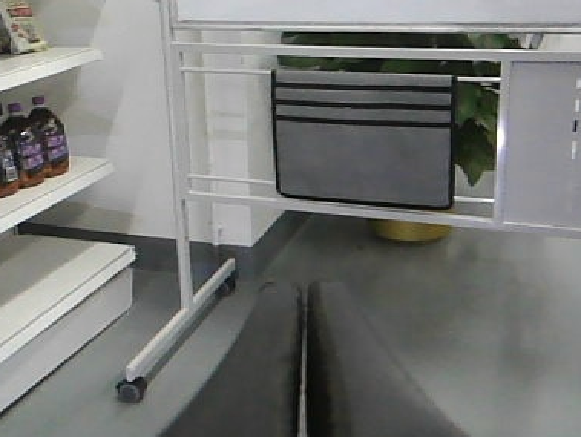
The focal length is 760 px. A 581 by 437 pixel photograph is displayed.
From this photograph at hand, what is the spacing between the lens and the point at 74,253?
1.942 metres

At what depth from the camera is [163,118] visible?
1917 millimetres

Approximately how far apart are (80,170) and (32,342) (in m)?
0.453

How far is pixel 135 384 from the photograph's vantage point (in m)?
1.572

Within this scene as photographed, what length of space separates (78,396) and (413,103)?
0.907m

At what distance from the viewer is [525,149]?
1.519 meters

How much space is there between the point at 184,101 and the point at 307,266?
643 millimetres

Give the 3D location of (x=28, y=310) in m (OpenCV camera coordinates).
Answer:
(-0.565, 0.197, 1.679)

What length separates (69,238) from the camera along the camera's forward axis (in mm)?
2080

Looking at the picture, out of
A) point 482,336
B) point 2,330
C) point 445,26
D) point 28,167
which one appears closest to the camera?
point 445,26

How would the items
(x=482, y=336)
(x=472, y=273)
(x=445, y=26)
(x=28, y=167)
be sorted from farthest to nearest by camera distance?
(x=472, y=273) → (x=482, y=336) → (x=28, y=167) → (x=445, y=26)

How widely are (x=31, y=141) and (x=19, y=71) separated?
0.189m

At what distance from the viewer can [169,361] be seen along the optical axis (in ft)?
5.470

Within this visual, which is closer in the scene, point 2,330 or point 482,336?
point 2,330

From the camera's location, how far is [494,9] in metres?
1.431

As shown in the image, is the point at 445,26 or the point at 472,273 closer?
the point at 445,26

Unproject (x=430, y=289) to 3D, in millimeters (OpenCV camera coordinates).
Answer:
(397, 201, 2191)

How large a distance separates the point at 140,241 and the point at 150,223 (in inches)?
2.53

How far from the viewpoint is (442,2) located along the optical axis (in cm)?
145.6

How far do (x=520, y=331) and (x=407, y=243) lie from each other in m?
0.602

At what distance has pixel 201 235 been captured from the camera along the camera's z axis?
1.991 metres

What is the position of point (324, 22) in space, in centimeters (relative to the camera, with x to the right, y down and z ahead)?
(6.2, -36.5, 138.9)
